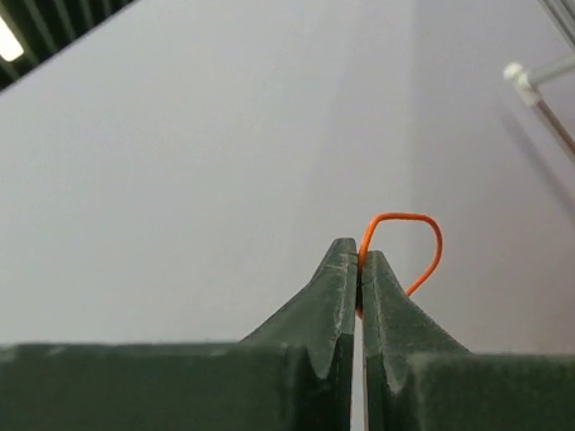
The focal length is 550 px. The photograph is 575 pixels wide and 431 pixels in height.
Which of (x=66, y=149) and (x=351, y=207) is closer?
(x=66, y=149)

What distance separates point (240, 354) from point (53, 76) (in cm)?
68.1

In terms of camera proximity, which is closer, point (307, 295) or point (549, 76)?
point (307, 295)

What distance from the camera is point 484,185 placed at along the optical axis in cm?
78.3

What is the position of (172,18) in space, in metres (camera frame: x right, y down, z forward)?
(-0.138, -0.240, 0.677)

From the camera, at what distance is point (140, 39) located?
668 millimetres

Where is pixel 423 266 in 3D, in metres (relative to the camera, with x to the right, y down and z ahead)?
(0.193, 0.071, 0.757)

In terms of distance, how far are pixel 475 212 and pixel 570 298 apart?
22.3cm

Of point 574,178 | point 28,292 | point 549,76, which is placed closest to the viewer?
point 28,292

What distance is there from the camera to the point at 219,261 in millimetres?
689

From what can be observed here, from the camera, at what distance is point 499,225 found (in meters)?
0.790

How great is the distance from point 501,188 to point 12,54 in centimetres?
312.6

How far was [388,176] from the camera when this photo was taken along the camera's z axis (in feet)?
2.447

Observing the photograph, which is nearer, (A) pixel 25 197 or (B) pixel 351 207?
(A) pixel 25 197

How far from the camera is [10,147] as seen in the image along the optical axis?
0.632 metres

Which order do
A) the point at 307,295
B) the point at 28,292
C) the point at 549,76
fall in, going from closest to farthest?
1. the point at 307,295
2. the point at 28,292
3. the point at 549,76

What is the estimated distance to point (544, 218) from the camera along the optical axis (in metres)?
0.809

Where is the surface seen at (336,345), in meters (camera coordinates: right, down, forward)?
(0.008, 0.019, 0.082)

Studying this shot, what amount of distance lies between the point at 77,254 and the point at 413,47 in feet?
1.680

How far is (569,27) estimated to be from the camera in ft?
2.636

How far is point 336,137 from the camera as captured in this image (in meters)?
0.728

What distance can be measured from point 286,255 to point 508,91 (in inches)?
16.72

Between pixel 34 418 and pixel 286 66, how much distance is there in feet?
2.323
